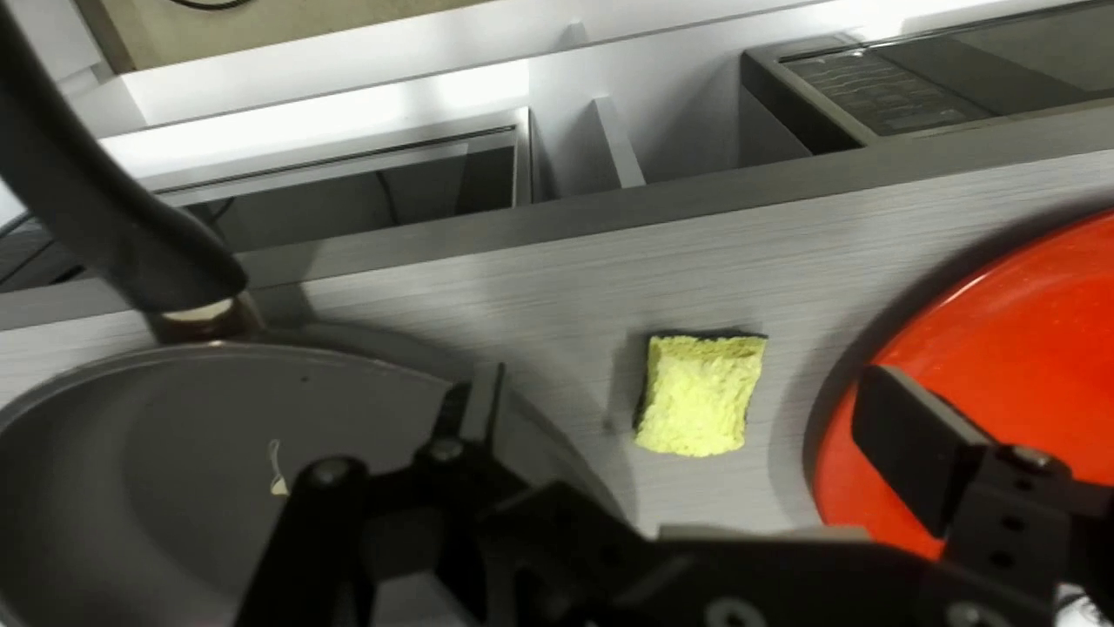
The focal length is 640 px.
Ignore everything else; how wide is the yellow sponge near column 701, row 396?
5 centimeters.
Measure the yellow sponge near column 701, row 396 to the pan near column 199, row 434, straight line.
25 centimeters.
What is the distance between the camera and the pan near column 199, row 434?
32 centimeters.
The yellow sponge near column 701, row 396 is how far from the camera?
29 centimeters.
